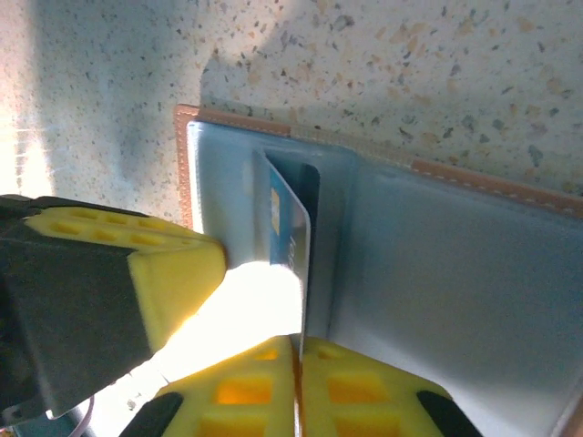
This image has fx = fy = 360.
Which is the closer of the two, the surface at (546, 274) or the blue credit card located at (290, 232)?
The surface at (546, 274)

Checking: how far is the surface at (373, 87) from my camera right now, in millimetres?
93 mm

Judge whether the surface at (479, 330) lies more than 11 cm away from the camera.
No

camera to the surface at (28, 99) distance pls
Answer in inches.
10.8 in

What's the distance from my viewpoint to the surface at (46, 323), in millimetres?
100 mm

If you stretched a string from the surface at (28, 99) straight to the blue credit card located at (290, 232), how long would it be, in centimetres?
28.3 cm

